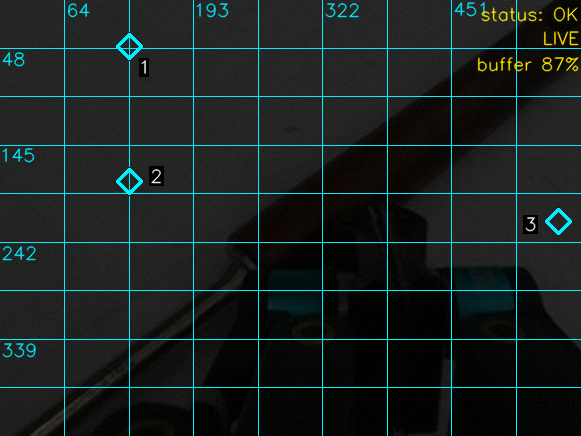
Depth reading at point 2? 12.2 cm
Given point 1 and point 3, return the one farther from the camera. point 1
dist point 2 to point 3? 10.0 cm
